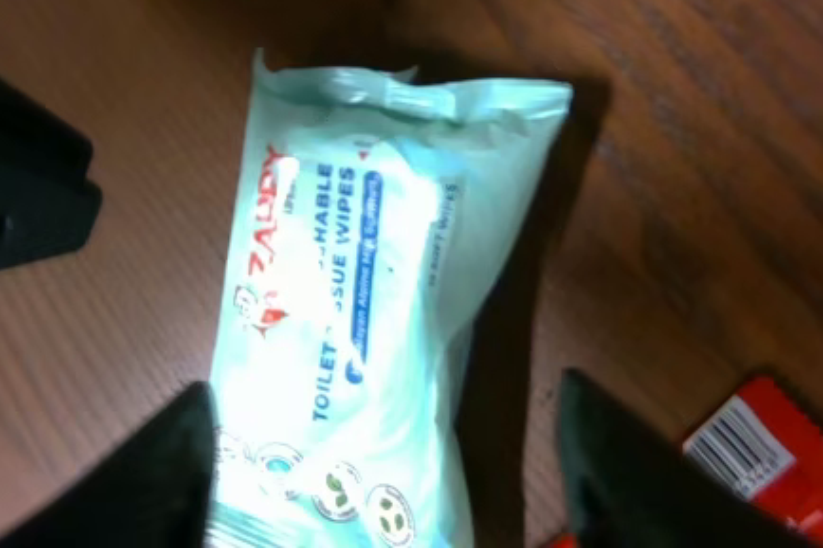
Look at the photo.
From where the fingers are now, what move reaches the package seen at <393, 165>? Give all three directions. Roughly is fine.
0 centimeters right; 3 centimeters up; 5 centimeters forward
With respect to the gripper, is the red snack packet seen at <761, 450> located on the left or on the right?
Right
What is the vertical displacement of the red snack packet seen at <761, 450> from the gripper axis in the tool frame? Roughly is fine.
3 centimeters down
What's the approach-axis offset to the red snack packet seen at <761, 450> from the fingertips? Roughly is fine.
3 centimeters
